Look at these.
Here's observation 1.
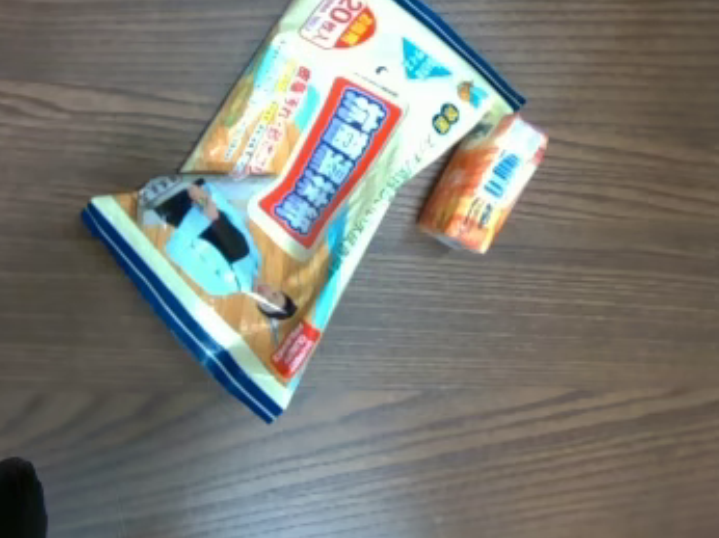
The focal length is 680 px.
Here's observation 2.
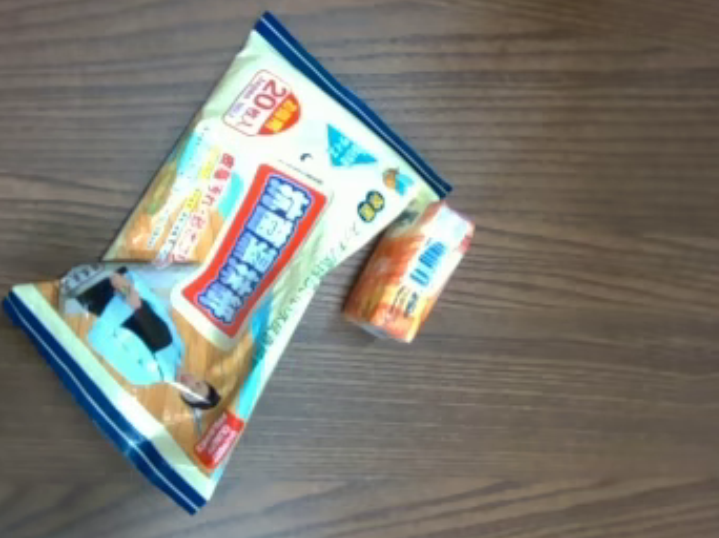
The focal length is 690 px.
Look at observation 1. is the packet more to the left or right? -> Left.
